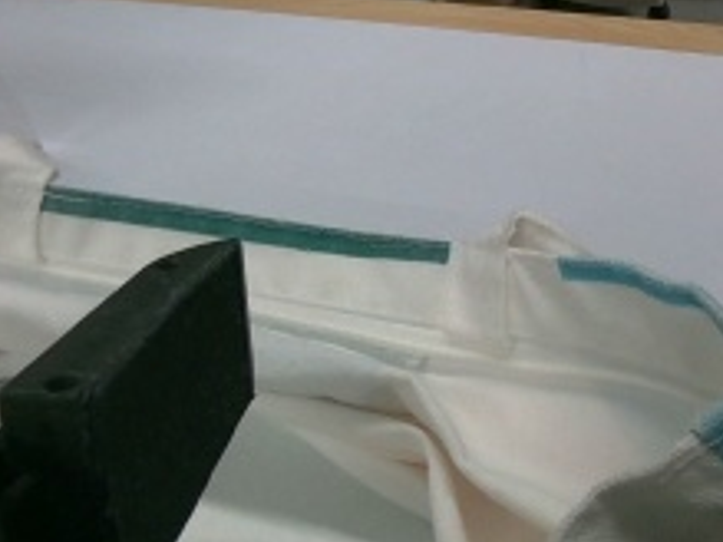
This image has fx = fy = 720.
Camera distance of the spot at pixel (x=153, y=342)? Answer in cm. Roughly 7.7 centimetres.
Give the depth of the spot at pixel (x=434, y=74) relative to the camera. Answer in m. The camera is 0.435 metres from the spot at pixel (x=434, y=74).
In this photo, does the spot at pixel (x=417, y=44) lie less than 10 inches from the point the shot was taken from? no
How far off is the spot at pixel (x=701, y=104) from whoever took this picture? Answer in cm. The spot at pixel (x=701, y=104) sits about 36.7 centimetres away.
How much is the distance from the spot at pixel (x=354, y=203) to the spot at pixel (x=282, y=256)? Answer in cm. I'd say 11.7 centimetres.
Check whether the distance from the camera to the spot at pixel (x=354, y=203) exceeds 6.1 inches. yes
